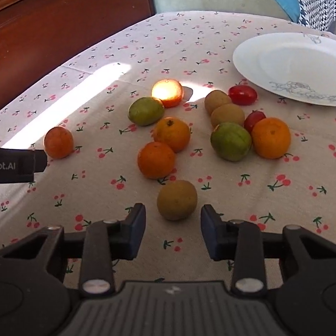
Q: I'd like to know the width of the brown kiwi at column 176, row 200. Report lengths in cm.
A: Somewhere near 2.8 cm.
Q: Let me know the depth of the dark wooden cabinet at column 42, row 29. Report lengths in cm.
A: I'd say 36.5 cm.
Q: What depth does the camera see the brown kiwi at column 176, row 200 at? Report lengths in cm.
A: Approximately 16.9 cm.
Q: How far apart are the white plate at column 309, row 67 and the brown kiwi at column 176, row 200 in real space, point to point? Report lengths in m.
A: About 0.258 m, straight-line.
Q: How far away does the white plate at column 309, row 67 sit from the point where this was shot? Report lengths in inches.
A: That's 11.6 in.
